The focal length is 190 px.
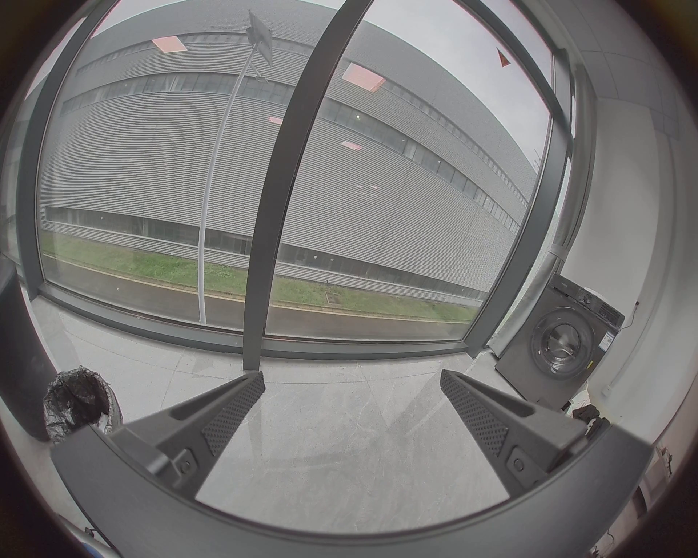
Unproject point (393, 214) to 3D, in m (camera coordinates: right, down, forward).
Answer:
(0.177, -0.254, 0.707)

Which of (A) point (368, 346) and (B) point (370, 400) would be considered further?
(A) point (368, 346)

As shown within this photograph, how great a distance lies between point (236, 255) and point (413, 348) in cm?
102.8

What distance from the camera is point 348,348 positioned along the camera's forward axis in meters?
0.893

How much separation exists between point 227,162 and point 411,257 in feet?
2.634

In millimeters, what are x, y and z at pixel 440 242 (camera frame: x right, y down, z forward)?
(441, -173, 833)

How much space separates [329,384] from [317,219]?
650 mm

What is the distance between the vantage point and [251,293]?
0.515 m

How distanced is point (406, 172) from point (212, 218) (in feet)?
2.341

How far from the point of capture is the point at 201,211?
1.711 ft

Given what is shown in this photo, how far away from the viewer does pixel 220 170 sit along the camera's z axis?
0.487 meters

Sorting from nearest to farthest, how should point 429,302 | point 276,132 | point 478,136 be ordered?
point 276,132 < point 478,136 < point 429,302

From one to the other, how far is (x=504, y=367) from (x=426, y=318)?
82.5 centimetres

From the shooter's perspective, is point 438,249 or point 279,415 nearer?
point 279,415

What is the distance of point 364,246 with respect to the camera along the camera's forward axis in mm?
736

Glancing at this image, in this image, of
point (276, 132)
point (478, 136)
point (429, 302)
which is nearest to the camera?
point (276, 132)

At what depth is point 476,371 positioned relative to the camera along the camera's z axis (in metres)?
1.065

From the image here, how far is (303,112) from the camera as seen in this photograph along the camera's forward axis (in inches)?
13.74

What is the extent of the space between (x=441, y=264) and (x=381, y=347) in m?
0.533

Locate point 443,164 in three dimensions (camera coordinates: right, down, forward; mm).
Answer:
(393, -471, 654)

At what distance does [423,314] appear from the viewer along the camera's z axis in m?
1.018

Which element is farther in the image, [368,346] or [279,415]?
[368,346]

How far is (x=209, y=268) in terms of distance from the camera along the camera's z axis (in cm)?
61.2
